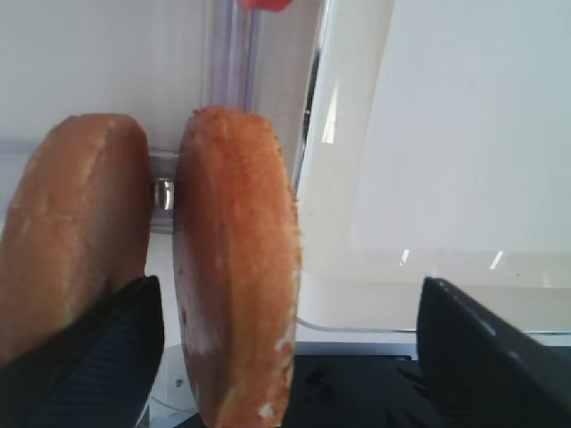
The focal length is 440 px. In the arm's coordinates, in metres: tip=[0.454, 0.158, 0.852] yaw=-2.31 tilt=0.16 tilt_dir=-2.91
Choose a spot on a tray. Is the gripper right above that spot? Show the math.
Tray: at (446, 134)
Going straight down, the gripper lands at: (290, 295)
Error right in the image ≈ 0.078 m
Error up in the image ≈ 0.018 m
Image right, in the arm's axes = (cos(yaw), sin(yaw)) = (cos(-2.31), sin(-2.31)) = (-0.674, -0.739)
Image up, in the arm's axes = (-sin(yaw), cos(yaw)) = (0.739, -0.674)
Move = error right × image right + error up × image up = 0.078 × (-0.674, -0.739) + 0.018 × (0.739, -0.674) = (-0.039, -0.070) m
Target = tip + move = (0.454, 0.158) + (-0.039, -0.070) = (0.415, 0.088) m
Distance to move = √((-0.039)² + (-0.070)²) = 0.080 m
Lined up (within 0.02 m)? 0.080 ≥ 0.02, so no
